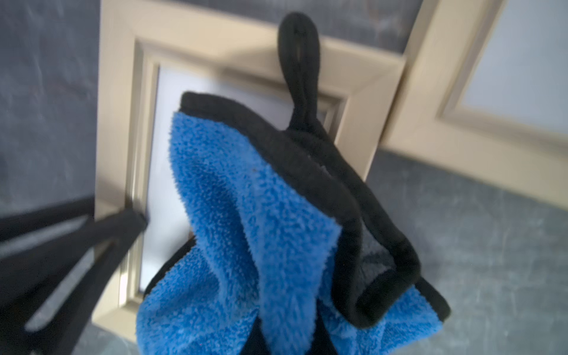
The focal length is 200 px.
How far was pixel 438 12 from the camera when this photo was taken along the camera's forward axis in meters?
0.07

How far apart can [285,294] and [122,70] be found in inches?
4.96

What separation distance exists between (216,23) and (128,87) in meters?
0.06

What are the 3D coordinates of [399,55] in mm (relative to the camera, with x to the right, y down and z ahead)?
(56, -54, 96)

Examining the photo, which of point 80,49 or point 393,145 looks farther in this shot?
point 80,49

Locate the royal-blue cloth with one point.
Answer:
[246,230]

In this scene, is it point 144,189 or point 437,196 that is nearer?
point 437,196

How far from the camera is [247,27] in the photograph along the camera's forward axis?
0.09m

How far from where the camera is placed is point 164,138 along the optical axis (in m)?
0.12

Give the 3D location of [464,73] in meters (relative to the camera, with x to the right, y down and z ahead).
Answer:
(0.072, -0.038, 0.079)

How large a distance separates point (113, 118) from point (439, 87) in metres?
0.16

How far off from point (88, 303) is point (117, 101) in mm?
95

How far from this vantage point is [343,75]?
8.7cm

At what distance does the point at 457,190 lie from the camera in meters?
0.10

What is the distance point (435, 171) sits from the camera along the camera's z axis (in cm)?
10.2

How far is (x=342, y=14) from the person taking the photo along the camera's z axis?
0.10m

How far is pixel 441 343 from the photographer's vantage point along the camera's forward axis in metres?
0.12

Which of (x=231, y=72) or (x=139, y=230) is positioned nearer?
(x=231, y=72)
